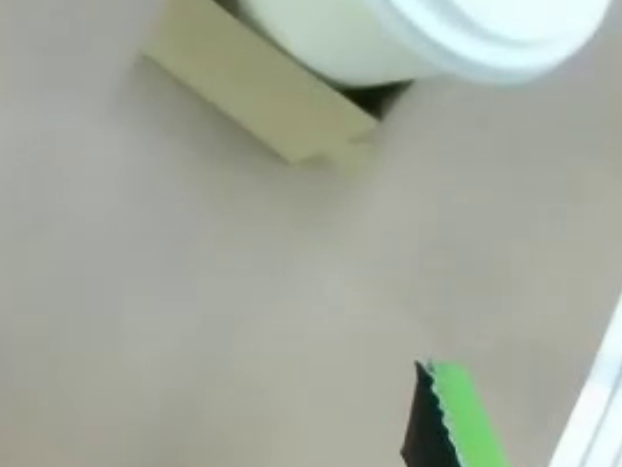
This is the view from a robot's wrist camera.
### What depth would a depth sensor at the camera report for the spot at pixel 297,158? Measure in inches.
about 13.7 inches

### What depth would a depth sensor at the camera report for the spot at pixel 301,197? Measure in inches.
about 14.1 inches

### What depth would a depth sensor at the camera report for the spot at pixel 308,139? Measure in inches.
about 12.4 inches

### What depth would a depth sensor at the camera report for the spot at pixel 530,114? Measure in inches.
about 15.9 inches

